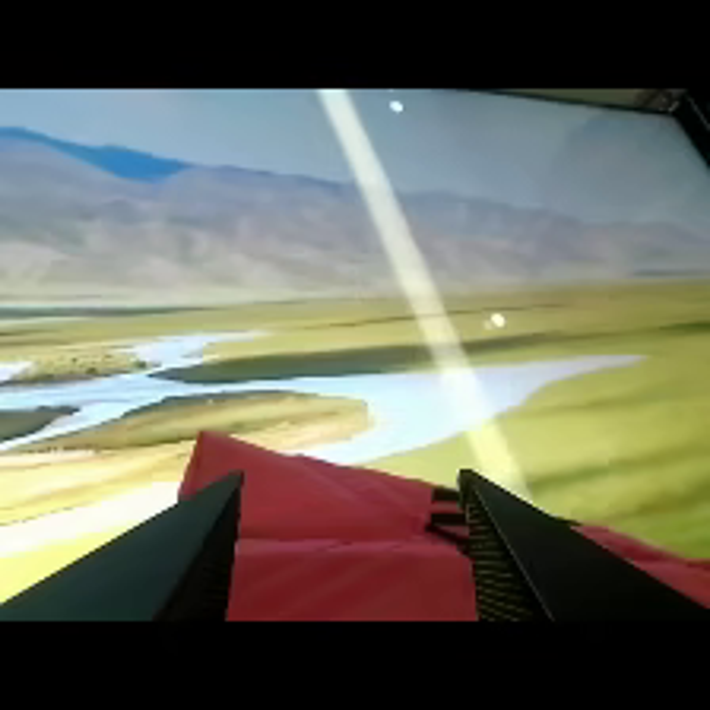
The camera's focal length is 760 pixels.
distance camera point column 413, row 458
Tell me briefly.
Estimated at 554mm.
distance camera point column 156, row 236
Tell me briefly.
Estimated at 571mm.
distance camera point column 626, row 524
Tell me briefly.
Estimated at 595mm.
